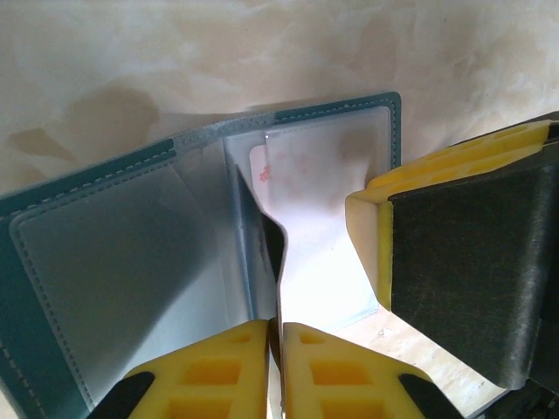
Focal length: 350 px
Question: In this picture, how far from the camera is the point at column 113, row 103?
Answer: The distance from the camera to the point at column 113, row 103 is 10.0 centimetres.

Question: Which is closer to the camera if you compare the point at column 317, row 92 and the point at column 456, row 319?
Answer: Looking at the point at column 317, row 92 and the point at column 456, row 319, the camera sits closer to the point at column 456, row 319.

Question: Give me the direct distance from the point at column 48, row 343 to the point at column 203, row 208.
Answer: The point at column 203, row 208 lies at a distance from the point at column 48, row 343 of about 6.6 centimetres.

